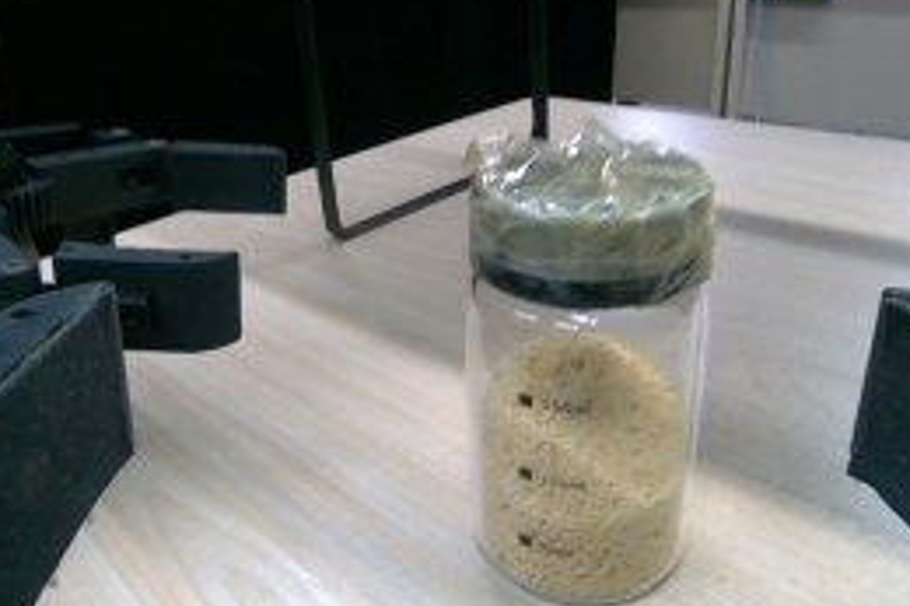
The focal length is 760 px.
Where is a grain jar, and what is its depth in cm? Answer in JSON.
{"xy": [586, 376], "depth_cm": 16.8}
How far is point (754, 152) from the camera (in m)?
0.533
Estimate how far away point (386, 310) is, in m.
0.354
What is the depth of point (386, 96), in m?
1.615
